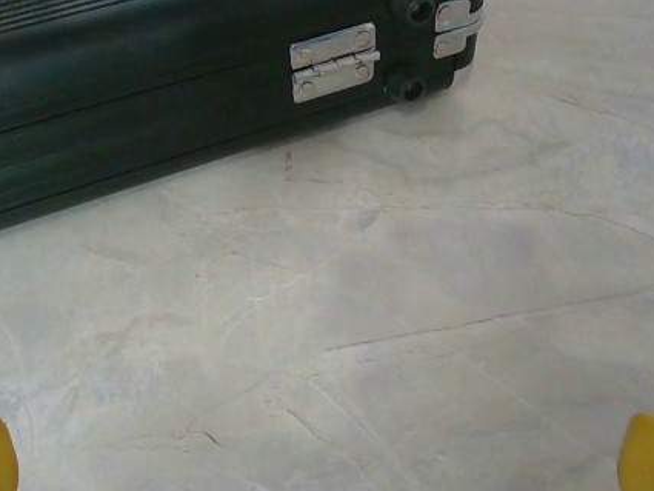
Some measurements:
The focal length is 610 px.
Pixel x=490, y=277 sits 19.5 cm from the camera.
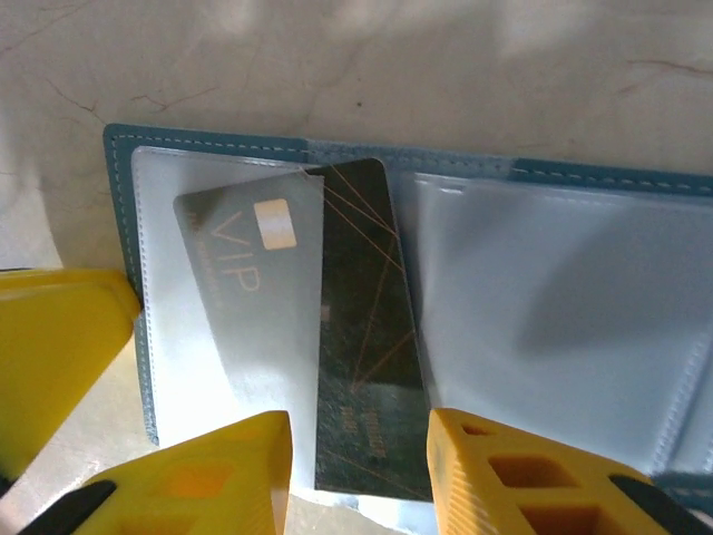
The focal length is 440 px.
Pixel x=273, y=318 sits 10.9 cm from the camera.
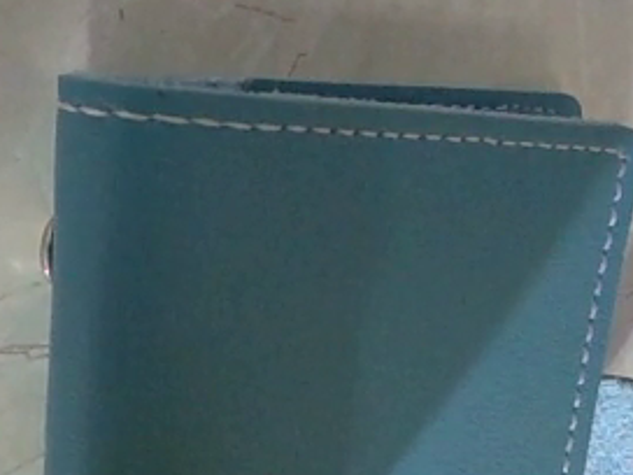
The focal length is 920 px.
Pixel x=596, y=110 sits 14.1 cm from the camera.
